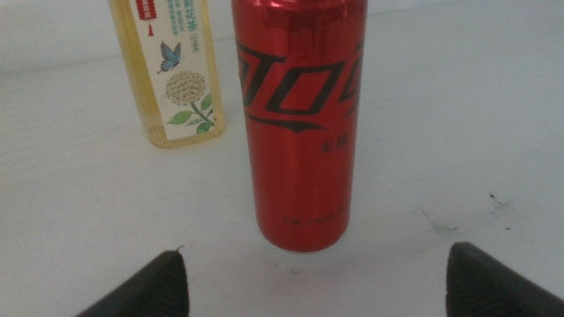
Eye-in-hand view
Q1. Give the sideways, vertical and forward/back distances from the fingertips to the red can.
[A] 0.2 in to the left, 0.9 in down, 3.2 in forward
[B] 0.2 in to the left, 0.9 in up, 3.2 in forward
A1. [B] 0.2 in to the left, 0.9 in up, 3.2 in forward

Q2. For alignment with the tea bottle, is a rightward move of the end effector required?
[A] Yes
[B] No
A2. [B] No

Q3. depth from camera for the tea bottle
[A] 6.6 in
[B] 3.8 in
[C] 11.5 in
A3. [C] 11.5 in

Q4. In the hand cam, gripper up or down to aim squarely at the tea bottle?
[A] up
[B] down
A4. [A] up

